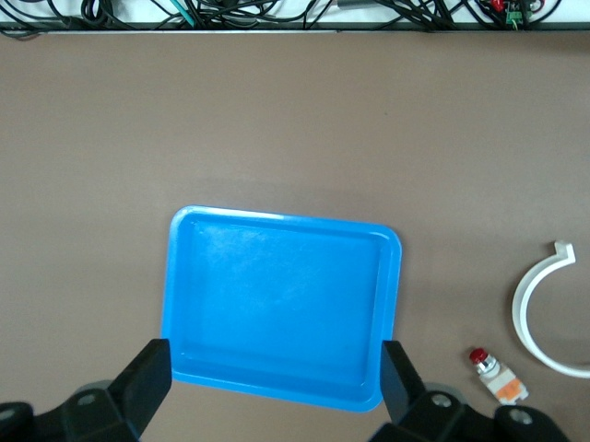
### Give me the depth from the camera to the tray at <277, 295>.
approx. 0.537 m

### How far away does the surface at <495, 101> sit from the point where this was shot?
approx. 0.495 m

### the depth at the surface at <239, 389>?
approx. 0.523 m

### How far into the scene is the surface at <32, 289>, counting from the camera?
approx. 0.588 m

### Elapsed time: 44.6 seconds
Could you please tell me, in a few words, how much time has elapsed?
44.6 seconds

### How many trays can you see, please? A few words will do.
Just one tray

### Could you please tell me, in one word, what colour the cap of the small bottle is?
Red

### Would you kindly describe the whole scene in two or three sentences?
An empty blue rectangular tray lies on a plain brownish-beige surface, with dark gripper fingers reaching in from the bottom edge. To the right are a small bottle with a red cap and a curved white object that is partly out of view. A tangle of mostly black cables runs along the top of the photo.

